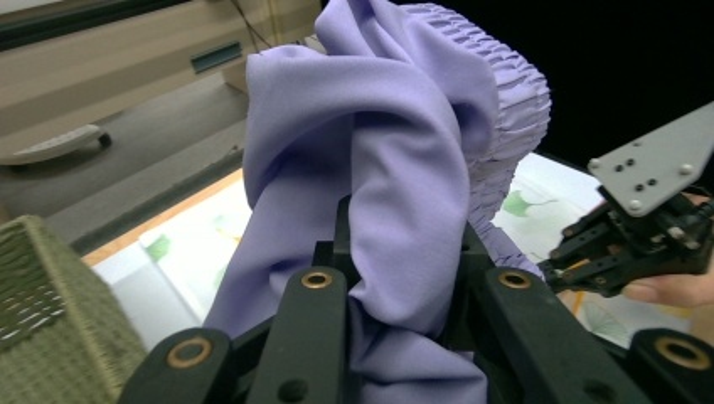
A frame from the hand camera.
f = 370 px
Operator: What is the depth value of point x=436, y=214?
Robot: ~7.8 cm
Operator: Determine whether point x=223, y=201 is located at a distance greater than 60 cm from the camera. (Y/N)
Robot: N
Operator: Find the distance between point x=202, y=133 and point x=223, y=201.
Robot: ~137.3 cm
Operator: Please report the distance between the lens and point x=169, y=26.
Robot: ~123.1 cm
Operator: Is point x=123, y=167 set back farther from the camera than point x=516, y=315? (Y/N)
Robot: Y
Operator: Looking at this photo, is point x=202, y=133 farther from the camera than point x=410, y=285? (Y/N)
Robot: Y
Operator: Distance from point x=169, y=26 to point x=123, y=167?
Robot: ~64.7 cm
